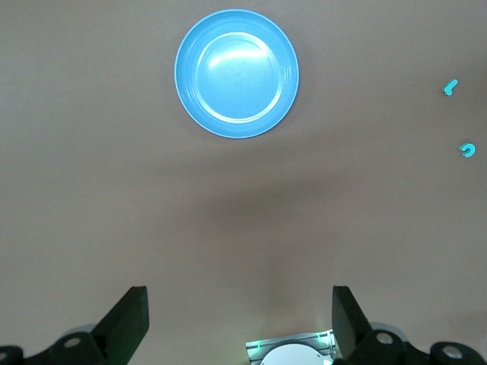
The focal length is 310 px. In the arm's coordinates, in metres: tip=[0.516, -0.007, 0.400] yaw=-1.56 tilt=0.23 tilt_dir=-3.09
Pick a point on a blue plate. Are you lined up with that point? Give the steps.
Blue plate: at (236, 69)
Where the gripper would land: (252, 136)
Offset right in the picture ≈ -0.025 m
Offset up in the picture ≈ 0.112 m
Picture right, in the arm's axes = (cos(yaw), sin(yaw)) = (cos(-1.56), sin(-1.56)) = (0.011, -1.000)
Picture up, in the arm's axes = (-sin(yaw), cos(yaw)) = (1.000, 0.011)
Move = offset right * picture right + offset up * picture up = -0.025 * (0.011, -1.000) + 0.112 * (1.000, 0.011) = (0.112, 0.026) m
New position = tip + move = (0.516, -0.007) + (0.112, 0.026) = (0.628, 0.019) m
Distance to move = sqrt(0.112^2 + 0.026^2) = 0.115 m
Lined up (within 0.02 m)? 0.115 >= 0.02, so no
